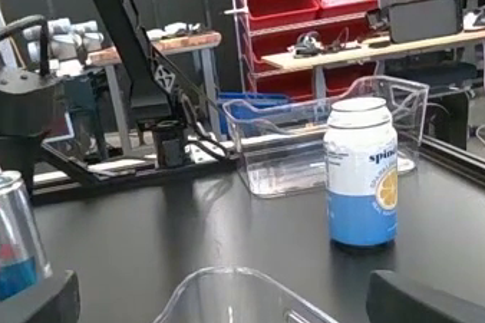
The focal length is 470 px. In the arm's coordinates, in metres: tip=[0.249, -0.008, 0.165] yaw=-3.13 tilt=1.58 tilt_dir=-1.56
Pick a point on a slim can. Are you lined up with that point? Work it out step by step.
Slim can: at (12, 251)
Where the gripper would land if it went straight down: below the picture
Error right in the picture: about -0.170 m
Error up in the picture: about 0.263 m
Picture right, in the arm's axes = (cos(yaw), sin(yaw)) = (cos(-3.13), sin(-3.13)) = (-1.000, -0.012)
Picture up, in the arm's axes = (-sin(yaw), cos(yaw)) = (0.012, -1.000)
Move = error right * picture right + error up * picture up = -0.170 * (-1.000, -0.012) + 0.263 * (0.012, -1.000) = (0.173, -0.261) m
Goal = tip + move = (0.249, -0.008) + (0.173, -0.261) = (0.422, -0.269) m
Distance to move = sqrt(0.173^2 + (-0.261)^2) = 0.313 m
Lined up (within 0.02 m)? 0.313 >= 0.02, so no
